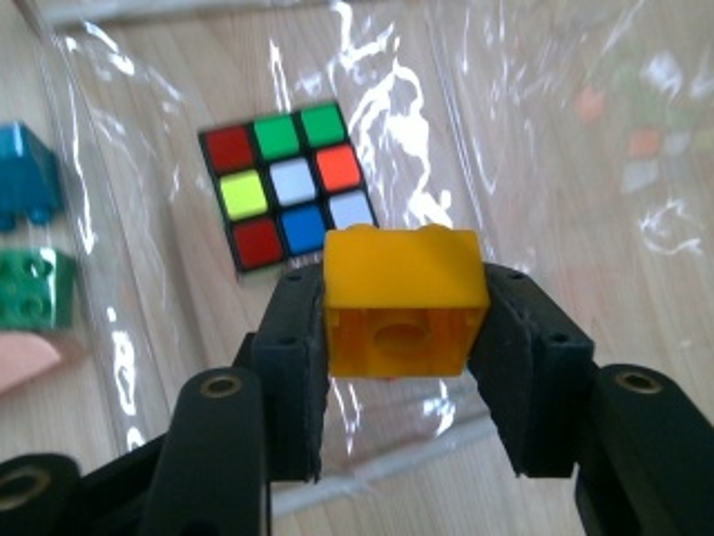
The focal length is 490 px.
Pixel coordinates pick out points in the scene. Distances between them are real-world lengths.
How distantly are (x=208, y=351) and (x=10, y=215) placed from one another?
99 millimetres

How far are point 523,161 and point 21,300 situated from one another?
9.78 inches

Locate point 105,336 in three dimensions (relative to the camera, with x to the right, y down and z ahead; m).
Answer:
(-0.110, 0.030, 0.213)

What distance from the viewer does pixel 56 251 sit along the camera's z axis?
0.196 metres

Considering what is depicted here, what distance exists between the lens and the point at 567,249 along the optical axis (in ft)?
0.887

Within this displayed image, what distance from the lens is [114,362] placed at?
0.698 ft

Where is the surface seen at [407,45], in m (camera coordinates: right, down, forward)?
(0.027, -0.121, 0.263)

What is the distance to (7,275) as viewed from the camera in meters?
0.190

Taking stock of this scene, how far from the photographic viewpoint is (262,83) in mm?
243

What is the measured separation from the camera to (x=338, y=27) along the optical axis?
256 mm

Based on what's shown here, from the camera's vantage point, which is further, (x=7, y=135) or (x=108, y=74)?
(x=108, y=74)

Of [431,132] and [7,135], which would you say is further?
[431,132]

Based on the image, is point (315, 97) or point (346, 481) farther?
point (315, 97)

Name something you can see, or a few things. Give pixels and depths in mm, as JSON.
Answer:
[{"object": "cube", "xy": [286, 184], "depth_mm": 180}, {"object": "yellow-orange brick", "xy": [402, 302], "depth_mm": 91}]

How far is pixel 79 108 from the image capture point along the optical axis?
223 mm

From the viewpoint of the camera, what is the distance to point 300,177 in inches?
7.15

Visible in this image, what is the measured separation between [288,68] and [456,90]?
0.300 ft

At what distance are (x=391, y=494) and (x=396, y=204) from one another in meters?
0.143
